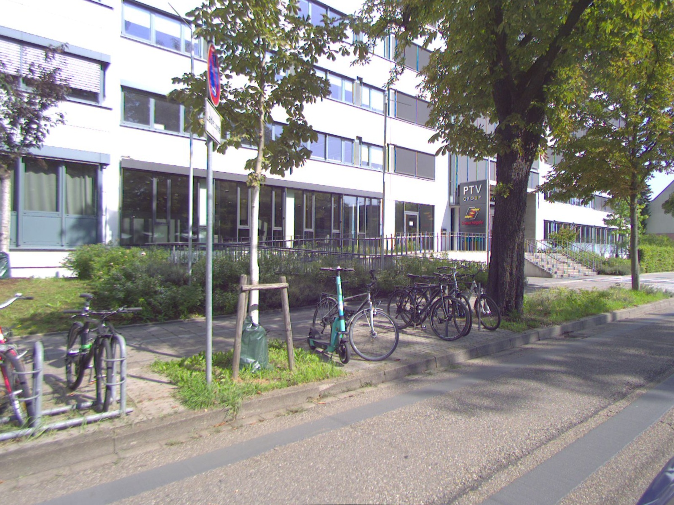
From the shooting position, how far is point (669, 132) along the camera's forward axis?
12.6 m

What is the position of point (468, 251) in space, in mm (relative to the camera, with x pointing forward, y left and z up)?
(20967, -6665, 52)

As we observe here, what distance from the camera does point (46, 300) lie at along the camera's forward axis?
8387mm

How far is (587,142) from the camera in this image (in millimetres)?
15025

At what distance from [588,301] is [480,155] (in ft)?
14.7

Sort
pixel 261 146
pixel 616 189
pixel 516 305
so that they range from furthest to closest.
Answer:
pixel 616 189 > pixel 516 305 > pixel 261 146

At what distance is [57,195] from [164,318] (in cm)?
721

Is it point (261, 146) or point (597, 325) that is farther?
point (597, 325)

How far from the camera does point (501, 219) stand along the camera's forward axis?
8.63m

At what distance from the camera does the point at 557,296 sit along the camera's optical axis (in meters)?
10.6

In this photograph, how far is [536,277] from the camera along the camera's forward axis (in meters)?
20.2

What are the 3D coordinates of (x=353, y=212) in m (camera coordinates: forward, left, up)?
(22.13, -0.90, 2.05)

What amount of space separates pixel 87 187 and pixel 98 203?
59 cm

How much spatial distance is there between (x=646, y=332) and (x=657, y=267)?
26464mm

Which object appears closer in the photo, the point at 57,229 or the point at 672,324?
the point at 672,324

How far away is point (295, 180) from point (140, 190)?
775cm

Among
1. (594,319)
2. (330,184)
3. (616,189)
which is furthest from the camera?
(330,184)

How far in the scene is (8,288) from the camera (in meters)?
8.80

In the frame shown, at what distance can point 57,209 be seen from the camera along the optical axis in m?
12.8

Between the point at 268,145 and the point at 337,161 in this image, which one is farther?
the point at 337,161

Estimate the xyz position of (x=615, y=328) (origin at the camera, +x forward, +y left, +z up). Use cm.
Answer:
(838, -570, -149)

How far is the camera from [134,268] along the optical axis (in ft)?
29.5

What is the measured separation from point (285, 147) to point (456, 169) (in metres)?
22.2
